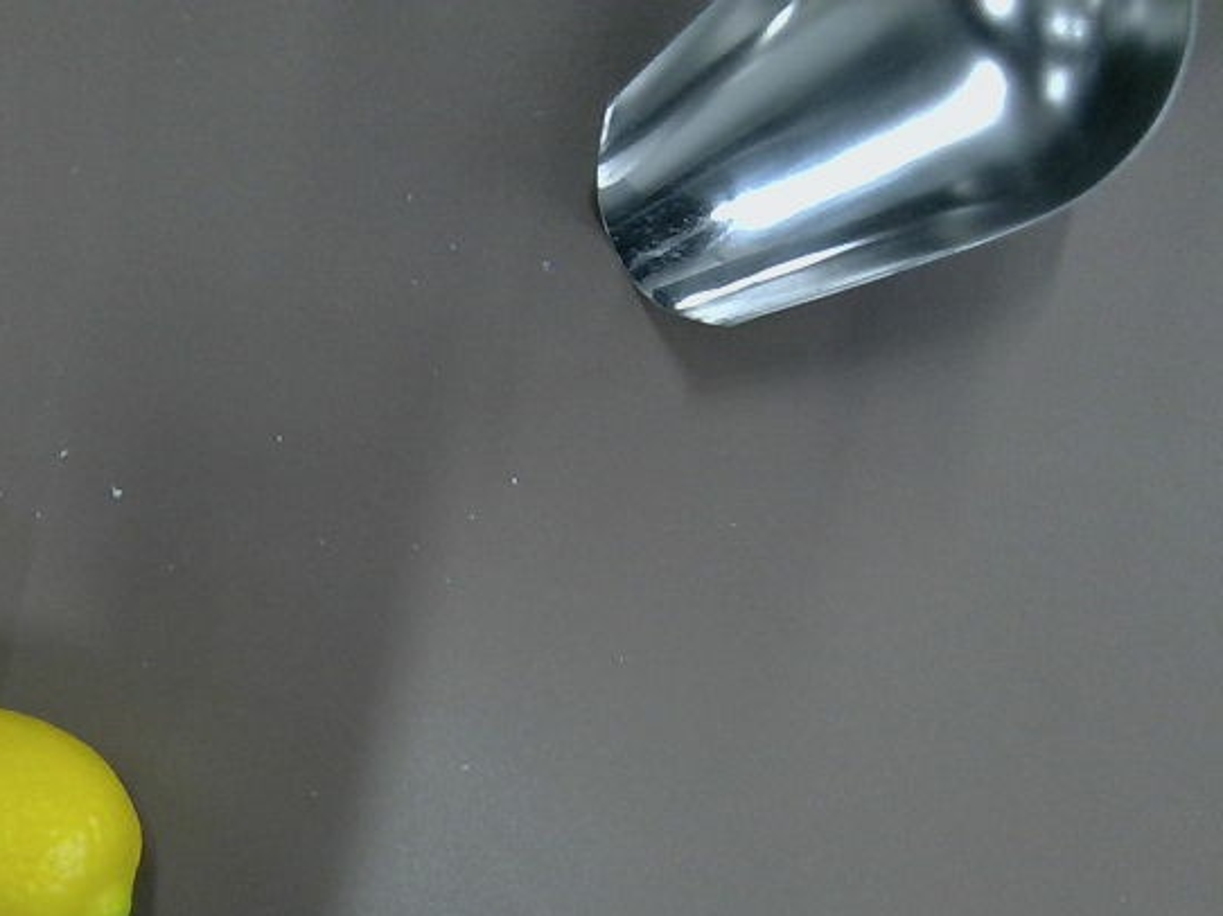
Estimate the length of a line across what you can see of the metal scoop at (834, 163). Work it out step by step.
Physical size ≈ 13.2 cm
Endpoints: (596, 163), (1122, 163)
Size in pixels = 1122 - 596 = 526 px
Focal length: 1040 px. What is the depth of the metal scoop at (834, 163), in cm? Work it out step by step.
Distance = focal length · physical size / size in pixels = 1040 · 13.2 / 526 = 26.1 cm
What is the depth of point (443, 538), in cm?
31.1
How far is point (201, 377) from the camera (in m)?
0.311
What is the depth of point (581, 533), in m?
0.309
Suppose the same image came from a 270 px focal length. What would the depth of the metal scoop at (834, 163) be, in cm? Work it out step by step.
Distance = focal length · physical size / size in pixels = 270 · 13.2 / 526 = 6.8 cm
